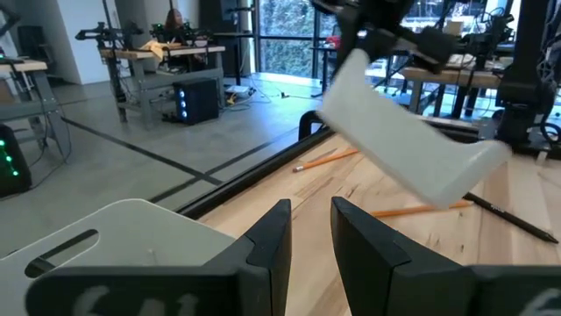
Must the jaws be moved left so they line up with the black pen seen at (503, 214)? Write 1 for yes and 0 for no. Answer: 0
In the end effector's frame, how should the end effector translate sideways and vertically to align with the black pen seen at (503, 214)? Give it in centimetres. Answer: 29.6 cm right and 14.9 cm down.
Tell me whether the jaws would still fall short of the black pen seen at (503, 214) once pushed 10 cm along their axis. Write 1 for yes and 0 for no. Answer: 1
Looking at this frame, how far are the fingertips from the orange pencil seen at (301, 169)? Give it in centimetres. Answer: ~42.0 cm.
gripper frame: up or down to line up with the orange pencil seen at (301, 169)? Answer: Down.
